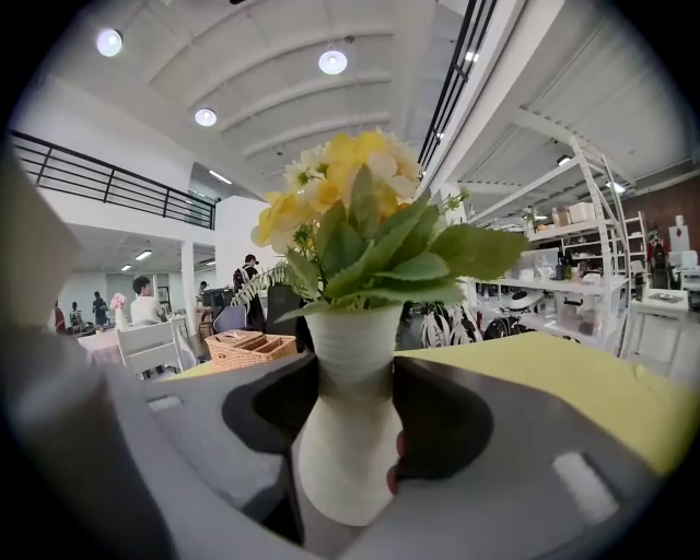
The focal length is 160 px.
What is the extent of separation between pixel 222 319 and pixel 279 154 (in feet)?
21.416

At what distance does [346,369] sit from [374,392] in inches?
1.05

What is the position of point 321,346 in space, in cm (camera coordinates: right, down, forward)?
(-1.9, 4.4, 9.9)

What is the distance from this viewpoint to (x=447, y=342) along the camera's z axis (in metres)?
1.669

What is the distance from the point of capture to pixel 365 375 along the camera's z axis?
95 millimetres

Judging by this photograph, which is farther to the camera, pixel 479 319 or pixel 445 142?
pixel 479 319

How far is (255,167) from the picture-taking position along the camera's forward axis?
5.515 m

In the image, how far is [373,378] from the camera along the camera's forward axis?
9.6cm

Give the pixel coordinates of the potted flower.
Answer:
[354,235]

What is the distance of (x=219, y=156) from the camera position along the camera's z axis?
158.41 inches

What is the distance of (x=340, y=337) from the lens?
9.2 centimetres

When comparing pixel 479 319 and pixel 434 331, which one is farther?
pixel 479 319

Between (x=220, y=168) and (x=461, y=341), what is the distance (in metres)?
7.537

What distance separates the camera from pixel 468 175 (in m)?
2.763

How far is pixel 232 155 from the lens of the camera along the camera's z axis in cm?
445.2

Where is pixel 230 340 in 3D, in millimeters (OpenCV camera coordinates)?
(-428, 229, 487)

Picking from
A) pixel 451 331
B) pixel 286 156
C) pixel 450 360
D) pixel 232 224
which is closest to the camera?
pixel 450 360

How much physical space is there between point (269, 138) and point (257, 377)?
7.133m
